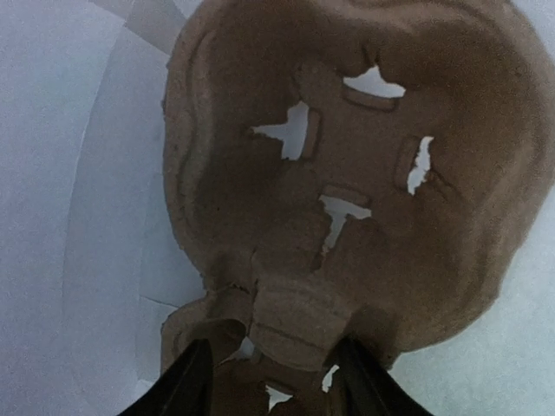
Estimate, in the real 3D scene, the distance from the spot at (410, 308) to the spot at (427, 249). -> 1.9 centimeters
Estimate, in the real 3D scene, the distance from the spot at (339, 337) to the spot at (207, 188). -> 6.5 centimeters
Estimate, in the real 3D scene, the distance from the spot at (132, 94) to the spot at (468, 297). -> 14.9 centimeters
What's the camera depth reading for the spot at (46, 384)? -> 15.7 centimeters
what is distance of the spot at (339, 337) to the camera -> 8.7 centimeters
